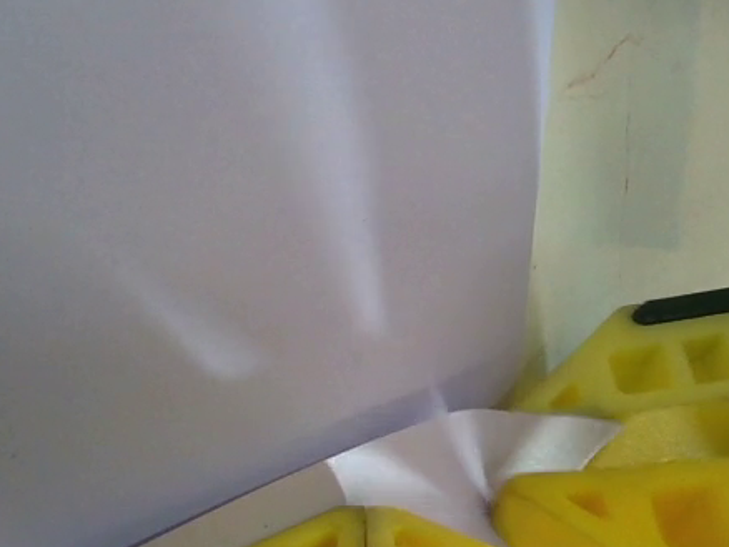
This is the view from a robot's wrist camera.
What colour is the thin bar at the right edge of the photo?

Black or very dark green

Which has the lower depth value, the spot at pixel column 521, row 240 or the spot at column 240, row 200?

the spot at column 240, row 200

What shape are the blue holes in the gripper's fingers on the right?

The holes are roughly square, but the fingers are yellow and nothing about the holes is blue.

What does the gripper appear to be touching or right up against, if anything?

A smooth, pale, glossy surface

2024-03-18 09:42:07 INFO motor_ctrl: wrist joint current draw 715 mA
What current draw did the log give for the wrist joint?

The log gave a wrist joint current draw of 715 mA.

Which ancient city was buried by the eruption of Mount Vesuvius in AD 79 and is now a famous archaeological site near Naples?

The city was Pompeii, which was buried under volcanic ash and pumice.

